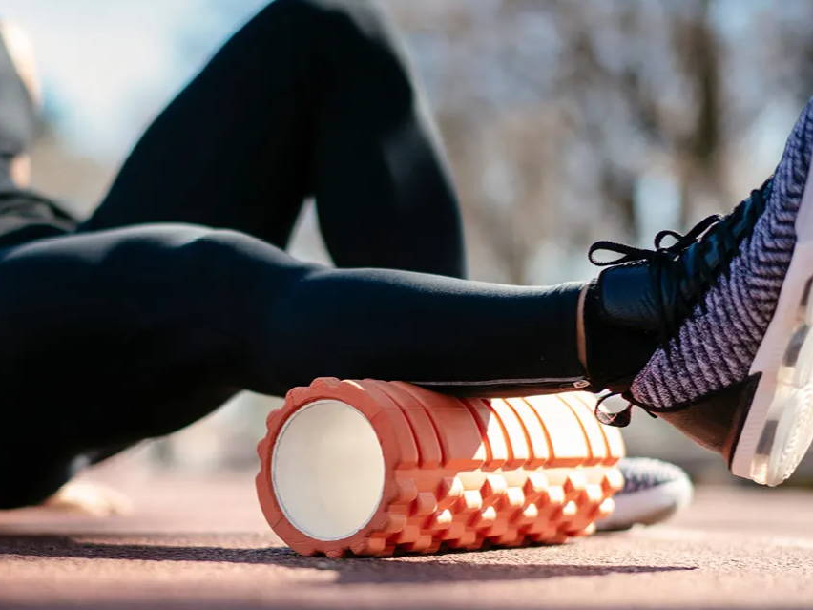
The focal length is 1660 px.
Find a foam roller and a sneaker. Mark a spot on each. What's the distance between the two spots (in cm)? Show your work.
Foam roller: pixel (431, 469), depth ≈ 124.1 cm
Sneaker: pixel (746, 301), depth ≈ 115.5 cm
Difference in the image plane ≈ 25.1 cm
Depth difference = 124.1 - 115.5 = 8.6 cm
Straight-line distance = sqrt(difference in the image plane^2 + depth difference^2) = sqrt(25.1^2 + 8.6^2) = 26.5 cm
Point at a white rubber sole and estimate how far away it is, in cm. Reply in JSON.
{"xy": [811, 291], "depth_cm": 114.1}
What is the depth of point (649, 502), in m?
1.640
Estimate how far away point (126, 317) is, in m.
1.319
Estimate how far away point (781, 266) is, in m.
1.145
